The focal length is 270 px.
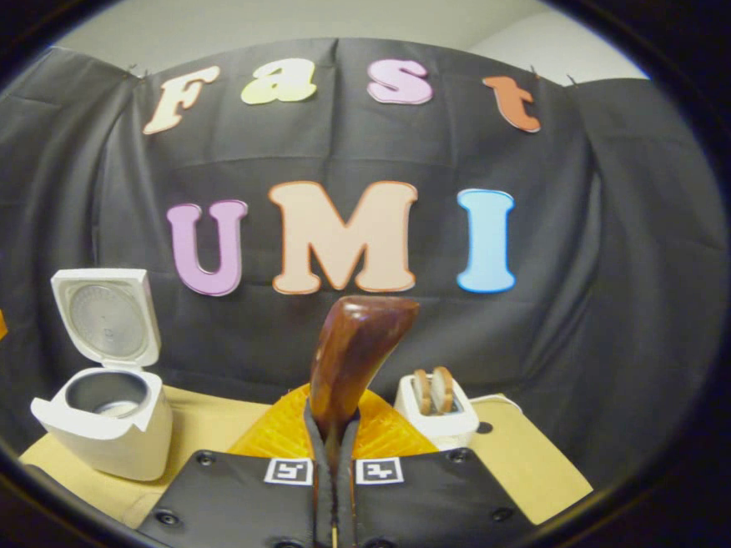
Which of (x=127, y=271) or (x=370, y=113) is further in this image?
(x=370, y=113)

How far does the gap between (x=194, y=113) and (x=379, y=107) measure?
57.8 centimetres

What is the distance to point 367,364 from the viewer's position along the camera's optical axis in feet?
0.291

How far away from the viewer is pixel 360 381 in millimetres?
91

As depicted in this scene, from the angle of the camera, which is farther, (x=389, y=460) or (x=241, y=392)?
(x=241, y=392)

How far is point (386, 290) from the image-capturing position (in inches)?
26.40

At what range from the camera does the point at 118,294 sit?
0.331 metres

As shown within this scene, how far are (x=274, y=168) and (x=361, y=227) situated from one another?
28.8cm

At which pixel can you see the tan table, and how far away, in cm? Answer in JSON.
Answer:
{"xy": [215, 427], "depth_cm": 44.5}

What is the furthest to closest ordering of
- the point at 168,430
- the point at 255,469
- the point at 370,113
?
the point at 370,113, the point at 168,430, the point at 255,469

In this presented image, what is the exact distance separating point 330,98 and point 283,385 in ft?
3.134

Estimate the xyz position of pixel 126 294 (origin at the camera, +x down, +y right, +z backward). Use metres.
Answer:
(0.042, -0.428, -0.339)

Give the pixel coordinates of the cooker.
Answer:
(108, 423)

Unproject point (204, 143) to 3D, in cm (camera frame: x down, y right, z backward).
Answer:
(-43.7, -45.3, -58.9)

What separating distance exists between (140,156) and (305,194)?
0.632 metres

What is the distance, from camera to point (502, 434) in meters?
0.468

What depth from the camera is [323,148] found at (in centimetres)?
62.0

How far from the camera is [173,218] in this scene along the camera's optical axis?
0.608m

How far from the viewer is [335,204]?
25.11 inches
